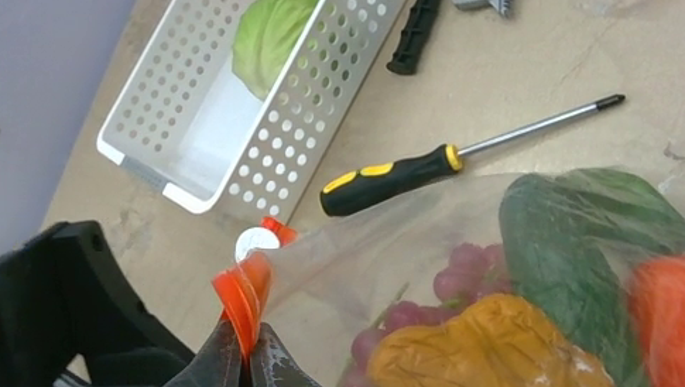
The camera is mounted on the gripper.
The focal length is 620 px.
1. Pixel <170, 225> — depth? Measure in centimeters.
~58.4 centimeters
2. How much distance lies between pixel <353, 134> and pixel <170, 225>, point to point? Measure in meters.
~0.215 meters
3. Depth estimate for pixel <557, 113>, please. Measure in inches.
~15.6 inches
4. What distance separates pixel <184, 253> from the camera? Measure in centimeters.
~55.6 centimeters
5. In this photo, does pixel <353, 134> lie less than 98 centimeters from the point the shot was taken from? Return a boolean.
true
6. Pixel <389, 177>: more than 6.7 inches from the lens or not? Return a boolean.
true
